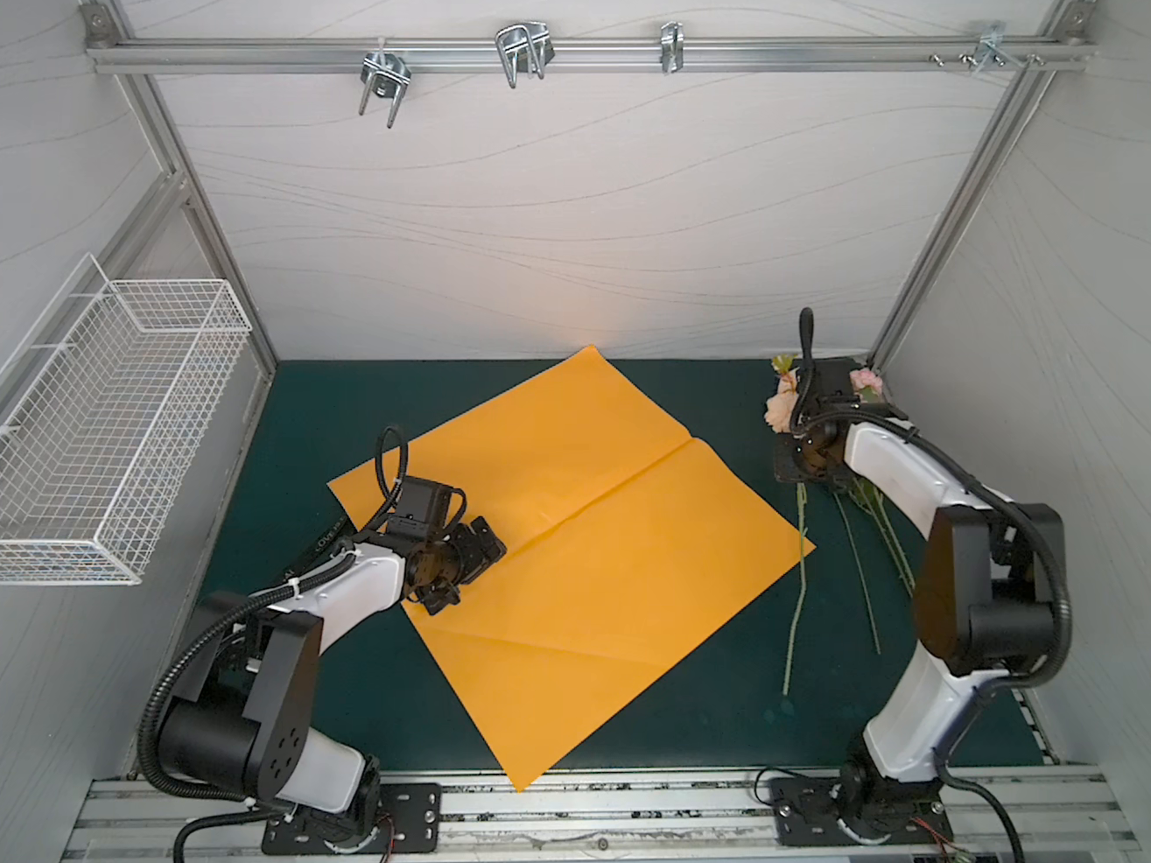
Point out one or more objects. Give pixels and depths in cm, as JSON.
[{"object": "aluminium cross rail", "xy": [94, 53], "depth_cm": 78.1}, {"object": "small metal hook bracket", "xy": [672, 56], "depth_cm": 79.6}, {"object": "white wire basket", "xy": [75, 458], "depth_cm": 70.0}]
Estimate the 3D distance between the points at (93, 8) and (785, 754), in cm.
125.4
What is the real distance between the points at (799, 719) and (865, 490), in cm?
38.7
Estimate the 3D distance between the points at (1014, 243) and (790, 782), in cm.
80.7
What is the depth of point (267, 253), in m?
1.074
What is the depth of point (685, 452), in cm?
110.9
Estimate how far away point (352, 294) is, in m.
1.145
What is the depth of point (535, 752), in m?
0.798
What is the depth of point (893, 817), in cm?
69.1
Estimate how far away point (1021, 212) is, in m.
0.915
